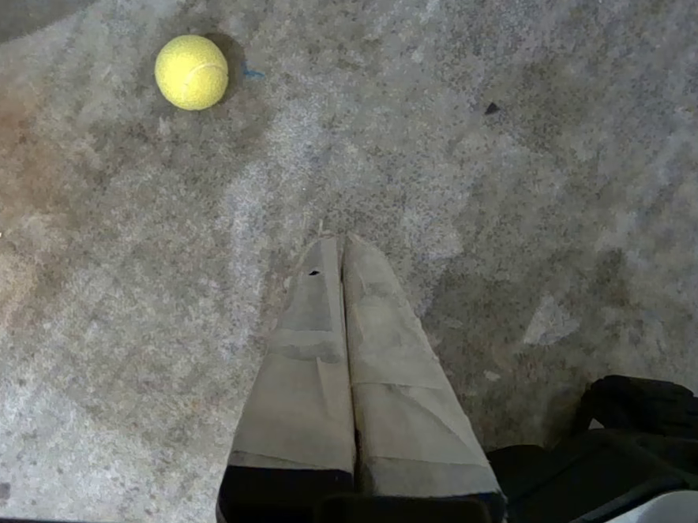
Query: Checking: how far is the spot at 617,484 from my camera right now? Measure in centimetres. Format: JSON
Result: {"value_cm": 34.0}
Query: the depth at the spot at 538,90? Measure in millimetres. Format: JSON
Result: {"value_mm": 537}
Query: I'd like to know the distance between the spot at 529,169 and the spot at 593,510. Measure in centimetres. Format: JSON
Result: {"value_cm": 32.8}
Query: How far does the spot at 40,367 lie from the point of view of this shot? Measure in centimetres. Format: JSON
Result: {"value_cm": 52.2}
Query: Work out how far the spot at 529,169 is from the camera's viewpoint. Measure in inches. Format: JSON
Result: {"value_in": 21.5}
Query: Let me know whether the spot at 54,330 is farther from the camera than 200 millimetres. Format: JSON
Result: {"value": true}
